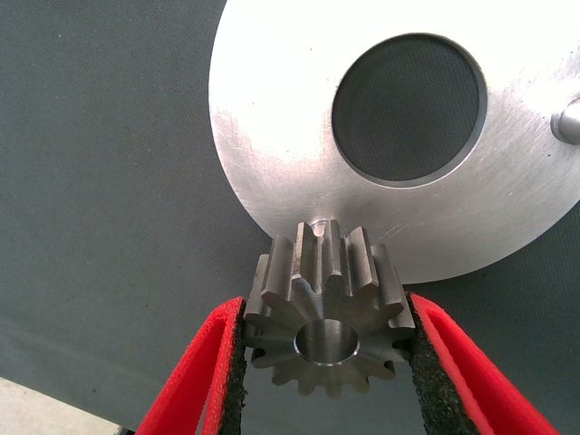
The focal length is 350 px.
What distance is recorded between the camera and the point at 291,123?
11.8cm

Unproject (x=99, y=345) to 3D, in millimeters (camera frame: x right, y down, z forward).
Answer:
(-109, 69, 196)

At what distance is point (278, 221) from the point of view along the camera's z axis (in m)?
0.135

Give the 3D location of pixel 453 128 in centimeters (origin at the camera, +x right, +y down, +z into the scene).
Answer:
(5.6, -3.3, 12.0)

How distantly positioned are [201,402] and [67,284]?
142 mm

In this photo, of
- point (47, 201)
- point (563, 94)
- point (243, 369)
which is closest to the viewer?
point (243, 369)

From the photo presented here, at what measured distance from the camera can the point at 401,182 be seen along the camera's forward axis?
12.9 cm

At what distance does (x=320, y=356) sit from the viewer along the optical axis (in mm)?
89

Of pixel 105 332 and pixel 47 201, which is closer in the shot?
pixel 47 201

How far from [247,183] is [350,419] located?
6.00 inches

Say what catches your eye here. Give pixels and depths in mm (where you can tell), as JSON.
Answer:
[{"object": "small shiny steel toothed gear", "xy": [328, 327], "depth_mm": 92}, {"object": "thin metal pin", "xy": [319, 220]}]

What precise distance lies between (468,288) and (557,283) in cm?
3.5

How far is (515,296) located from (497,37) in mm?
104

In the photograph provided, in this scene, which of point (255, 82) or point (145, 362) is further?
point (145, 362)

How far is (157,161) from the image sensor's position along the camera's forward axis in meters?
0.139

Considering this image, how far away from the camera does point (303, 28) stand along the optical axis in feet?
0.344

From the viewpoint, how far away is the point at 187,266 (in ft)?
0.533

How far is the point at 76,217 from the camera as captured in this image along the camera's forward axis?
15.7cm
